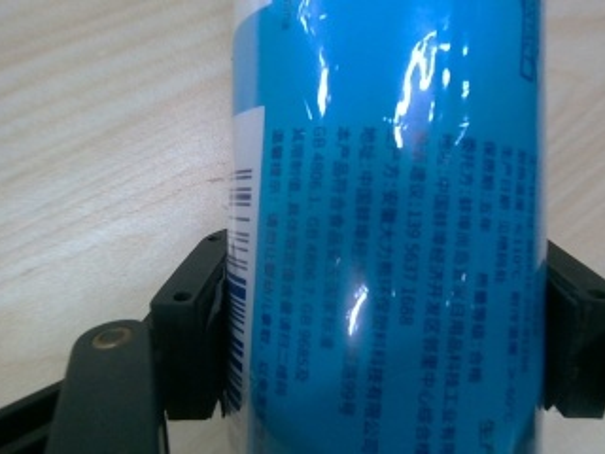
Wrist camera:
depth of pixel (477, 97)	59 millimeters
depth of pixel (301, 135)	62 millimeters
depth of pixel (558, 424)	136 millimeters
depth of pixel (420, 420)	60 millimeters
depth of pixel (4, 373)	115 millimeters
